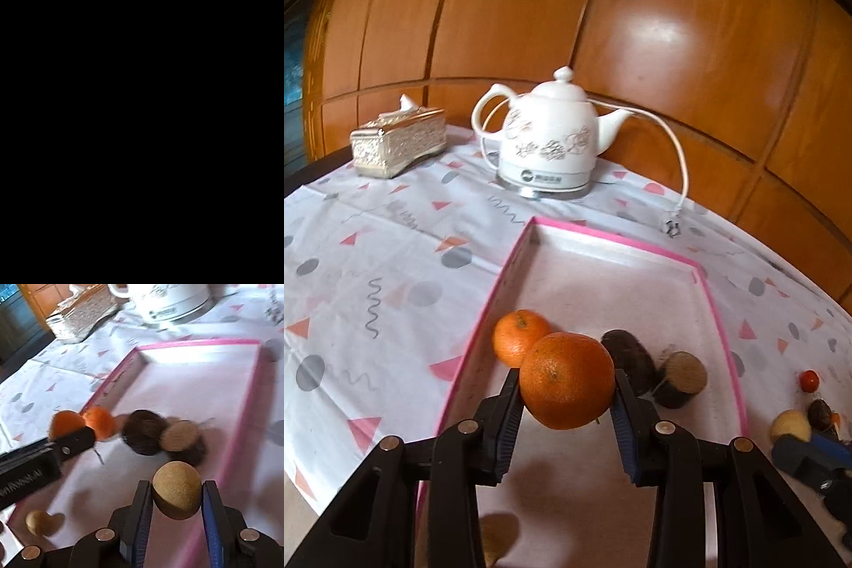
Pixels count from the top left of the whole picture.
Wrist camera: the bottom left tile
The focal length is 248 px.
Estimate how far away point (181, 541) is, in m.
0.170
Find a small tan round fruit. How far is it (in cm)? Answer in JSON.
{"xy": [177, 489], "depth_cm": 11.0}
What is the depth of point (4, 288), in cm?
291.8
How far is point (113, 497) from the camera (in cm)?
21.7
